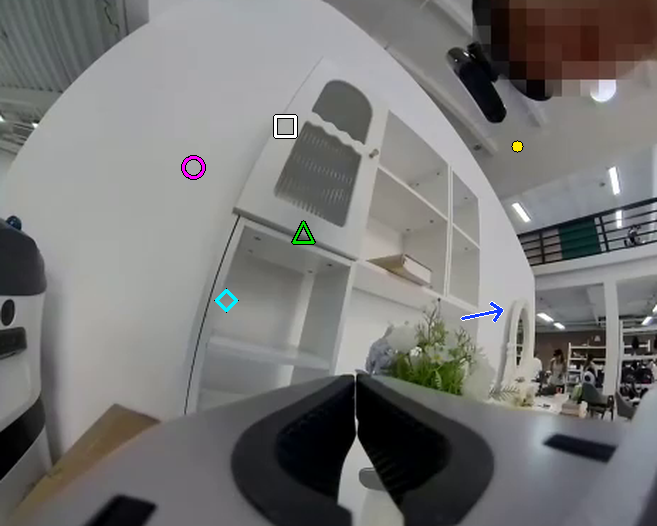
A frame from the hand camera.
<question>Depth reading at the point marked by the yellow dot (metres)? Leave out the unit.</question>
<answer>3.548</answer>
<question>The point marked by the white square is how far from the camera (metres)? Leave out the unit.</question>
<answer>0.486</answer>
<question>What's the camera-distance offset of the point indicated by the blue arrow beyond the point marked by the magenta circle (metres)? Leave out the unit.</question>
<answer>0.728</answer>
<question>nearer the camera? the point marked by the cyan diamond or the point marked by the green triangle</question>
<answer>point marked by the green triangle</answer>
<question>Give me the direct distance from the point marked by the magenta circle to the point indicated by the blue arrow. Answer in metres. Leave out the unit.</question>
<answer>2.094</answer>
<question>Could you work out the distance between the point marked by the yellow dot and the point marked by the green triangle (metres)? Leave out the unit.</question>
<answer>5.973</answer>
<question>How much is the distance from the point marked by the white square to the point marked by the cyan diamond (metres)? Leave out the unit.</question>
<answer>0.504</answer>
